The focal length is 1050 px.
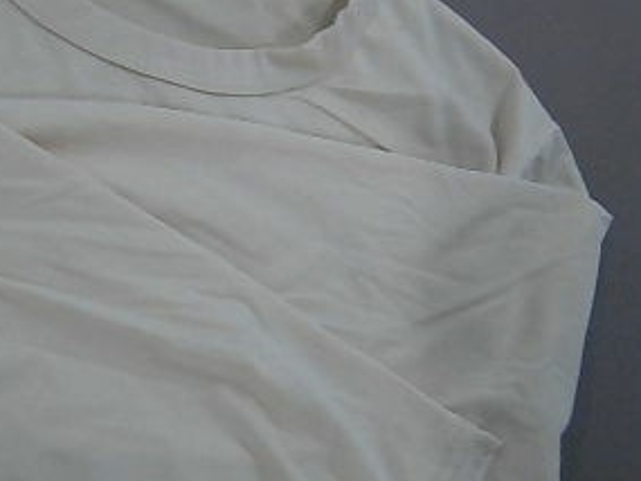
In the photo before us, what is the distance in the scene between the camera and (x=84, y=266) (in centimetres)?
34.2

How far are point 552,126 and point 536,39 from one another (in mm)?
46

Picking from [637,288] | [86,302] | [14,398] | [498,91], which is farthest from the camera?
[637,288]

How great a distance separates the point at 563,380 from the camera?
1.406ft

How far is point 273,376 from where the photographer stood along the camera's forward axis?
369 mm

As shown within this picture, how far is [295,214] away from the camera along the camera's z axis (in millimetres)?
398

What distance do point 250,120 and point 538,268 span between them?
0.142 m

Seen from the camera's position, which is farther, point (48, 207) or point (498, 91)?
point (498, 91)

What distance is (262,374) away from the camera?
36.7cm

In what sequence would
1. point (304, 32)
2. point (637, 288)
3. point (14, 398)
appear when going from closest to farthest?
point (14, 398) < point (304, 32) < point (637, 288)

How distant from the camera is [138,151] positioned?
365mm

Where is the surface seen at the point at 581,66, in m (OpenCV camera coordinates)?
(0.126, -0.085, 0.514)

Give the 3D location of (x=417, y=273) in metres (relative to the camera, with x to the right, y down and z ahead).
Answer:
(0.039, 0.013, 0.423)

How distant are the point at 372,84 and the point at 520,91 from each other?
0.262ft

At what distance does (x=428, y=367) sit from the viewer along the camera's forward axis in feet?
1.365

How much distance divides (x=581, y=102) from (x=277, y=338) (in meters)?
0.217

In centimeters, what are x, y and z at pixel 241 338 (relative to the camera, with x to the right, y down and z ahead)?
(-2.8, 3.4, 36.8)

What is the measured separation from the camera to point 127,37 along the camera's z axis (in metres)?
0.375

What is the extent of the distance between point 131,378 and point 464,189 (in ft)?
0.561

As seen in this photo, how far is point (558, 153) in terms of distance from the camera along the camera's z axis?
0.486 metres

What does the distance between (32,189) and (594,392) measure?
0.891ft

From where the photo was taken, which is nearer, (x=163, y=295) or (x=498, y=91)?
(x=163, y=295)

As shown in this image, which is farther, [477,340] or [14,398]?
[477,340]
